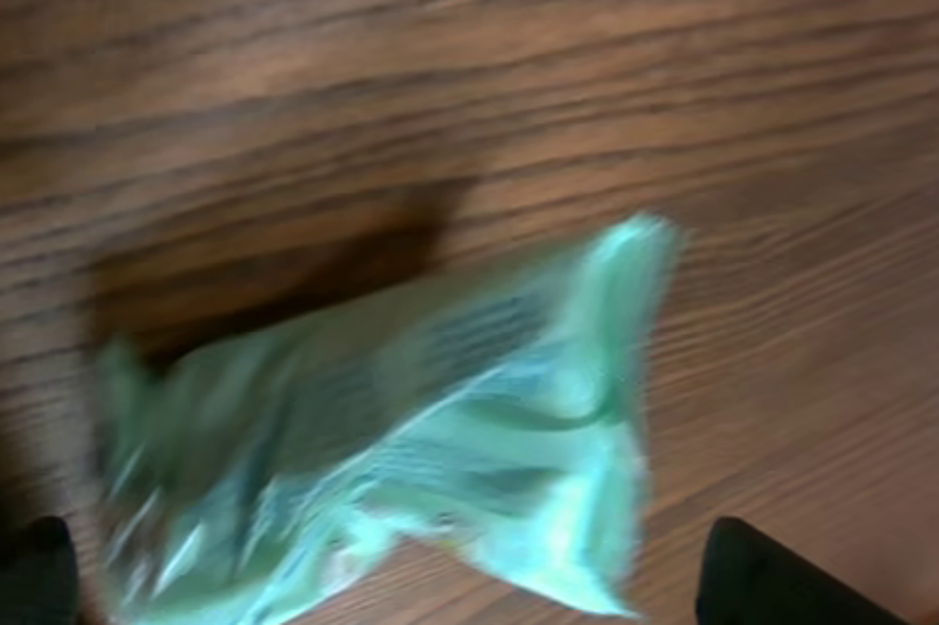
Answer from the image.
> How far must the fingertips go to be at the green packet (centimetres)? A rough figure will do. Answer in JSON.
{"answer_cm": 3}
